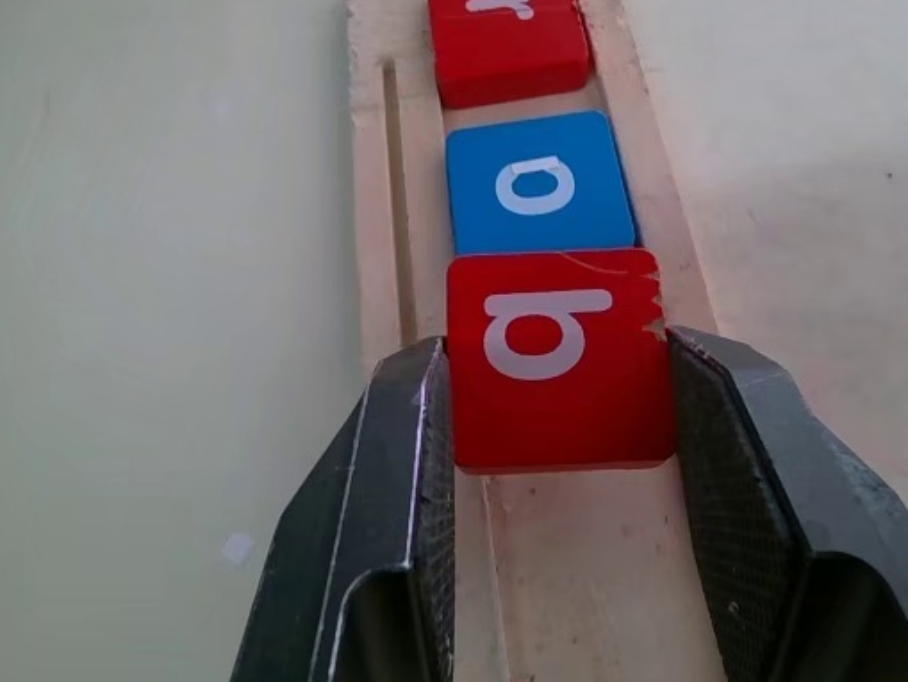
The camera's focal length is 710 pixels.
**Trimming the picture strip by strip from its bottom, does the blue tile located at (532, 182) survive longer than the red tile located at (555, 338)?**
yes

**If objects were handed over in order from the top of the image to the bottom, which of the red tile located at (555, 338) or the blue tile located at (532, 182) would be handed over last?**
the red tile

